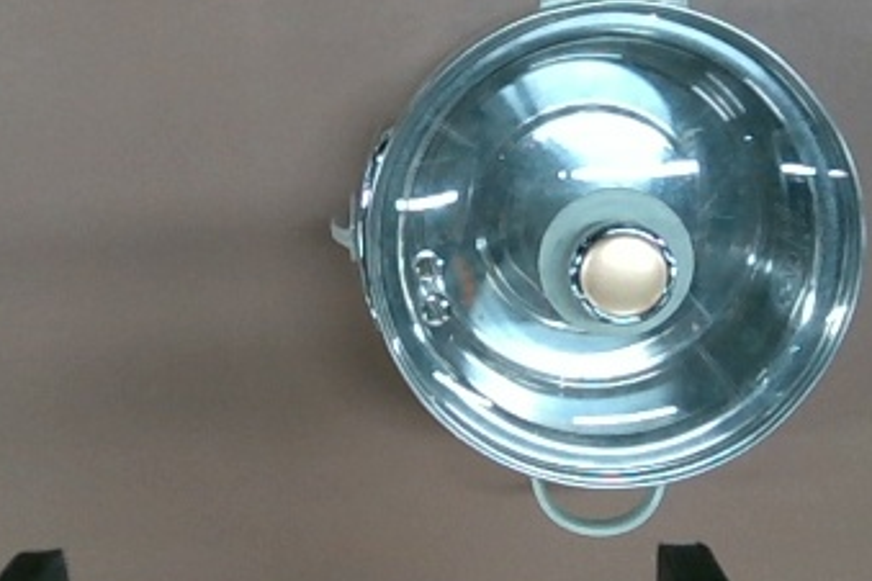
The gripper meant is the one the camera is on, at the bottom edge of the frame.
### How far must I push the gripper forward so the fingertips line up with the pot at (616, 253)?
27.1 cm in the pointing direction.

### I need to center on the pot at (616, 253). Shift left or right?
Going by the photo, right.

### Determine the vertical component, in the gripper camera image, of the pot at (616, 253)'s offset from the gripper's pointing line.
Jog 0.6 cm up.

